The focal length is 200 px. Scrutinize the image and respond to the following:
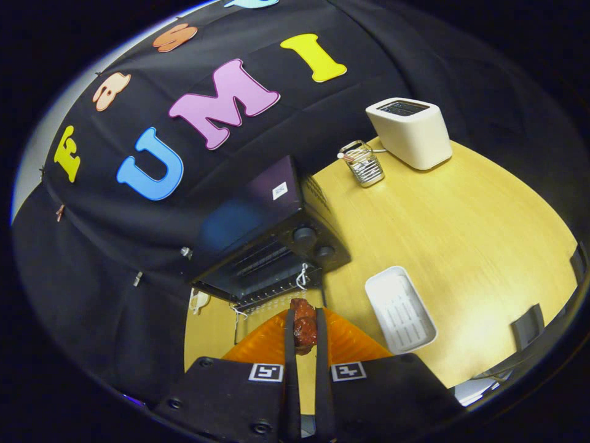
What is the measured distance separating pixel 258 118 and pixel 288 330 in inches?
30.80

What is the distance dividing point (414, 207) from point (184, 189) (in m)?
0.855

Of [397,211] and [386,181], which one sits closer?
[397,211]

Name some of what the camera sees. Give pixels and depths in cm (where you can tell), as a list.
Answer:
- white ribbed tray (399, 311): 24.2 cm
- small wire basket (362, 163)
- white toaster (411, 130): 34.0 cm
- wooden table (457, 234): 28.8 cm
- black toaster oven (273, 237): 31.5 cm

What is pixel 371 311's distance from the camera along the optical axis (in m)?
0.305

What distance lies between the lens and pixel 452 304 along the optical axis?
217mm

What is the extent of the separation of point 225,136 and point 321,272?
0.664 meters

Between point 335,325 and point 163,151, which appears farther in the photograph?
point 163,151

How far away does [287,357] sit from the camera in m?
0.073

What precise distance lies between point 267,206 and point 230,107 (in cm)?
56.8

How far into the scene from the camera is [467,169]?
0.346 m

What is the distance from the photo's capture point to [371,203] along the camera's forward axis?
48.6cm

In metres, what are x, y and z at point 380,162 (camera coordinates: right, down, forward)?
(0.267, -0.219, 0.574)

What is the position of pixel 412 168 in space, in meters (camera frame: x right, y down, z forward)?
(0.317, -0.169, 0.467)

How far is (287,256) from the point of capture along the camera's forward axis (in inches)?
19.09

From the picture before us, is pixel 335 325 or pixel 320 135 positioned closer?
pixel 335 325

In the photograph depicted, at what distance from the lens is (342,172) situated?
67.3 centimetres

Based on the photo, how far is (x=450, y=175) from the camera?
0.370 metres
